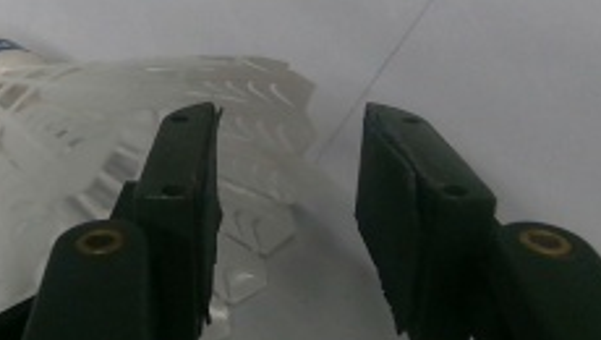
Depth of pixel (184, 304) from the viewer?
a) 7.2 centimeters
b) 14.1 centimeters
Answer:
a) 7.2 centimeters
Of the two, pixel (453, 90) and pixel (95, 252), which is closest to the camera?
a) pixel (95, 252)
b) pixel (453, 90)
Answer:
a) pixel (95, 252)
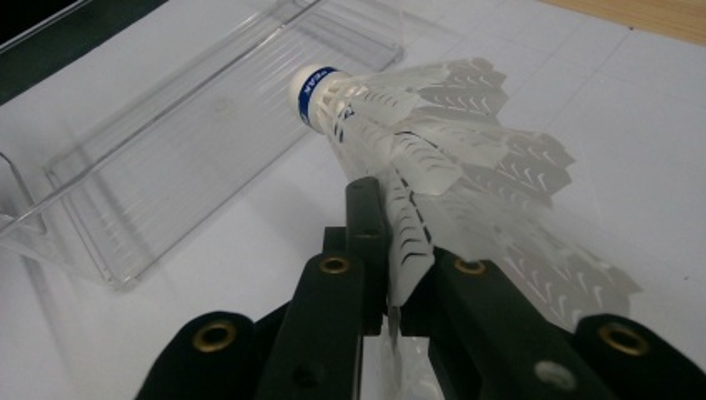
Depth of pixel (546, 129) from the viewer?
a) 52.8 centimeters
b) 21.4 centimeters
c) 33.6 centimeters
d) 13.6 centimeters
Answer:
b) 21.4 centimeters
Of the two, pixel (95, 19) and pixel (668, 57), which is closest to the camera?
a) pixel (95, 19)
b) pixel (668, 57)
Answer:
b) pixel (668, 57)
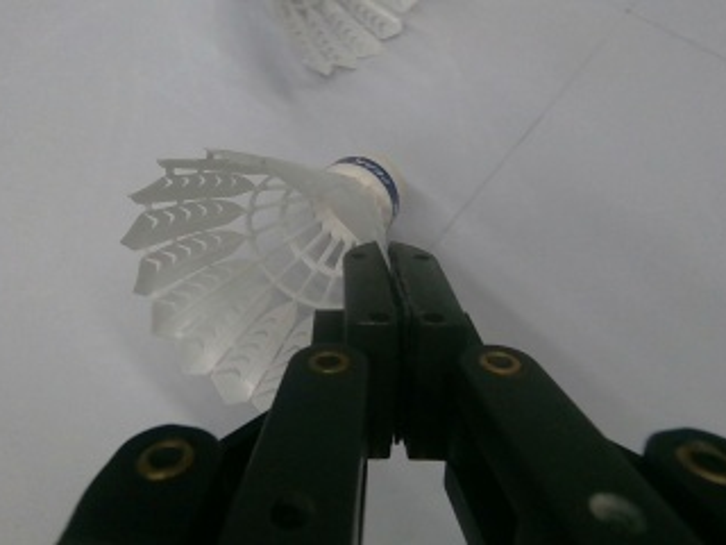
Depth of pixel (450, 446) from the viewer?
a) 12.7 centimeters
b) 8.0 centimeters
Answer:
b) 8.0 centimeters
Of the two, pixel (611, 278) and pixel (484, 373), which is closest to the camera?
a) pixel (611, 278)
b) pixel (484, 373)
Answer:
b) pixel (484, 373)
